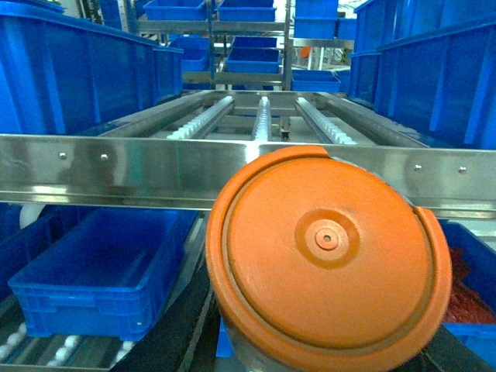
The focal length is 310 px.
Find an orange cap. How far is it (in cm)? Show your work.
Position in the image: (329, 270)
Endpoints: (218, 198), (432, 336)
Size in the image = √((432 − 218)² + (336 − 198)²) = 255 px
True size ≈ 4.9 cm
Depth = focal length × true size / size in the image = 310 × 4.9 / 255 = 6.0 cm
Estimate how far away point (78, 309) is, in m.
0.72
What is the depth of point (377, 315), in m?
0.06
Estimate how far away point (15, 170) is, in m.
0.41
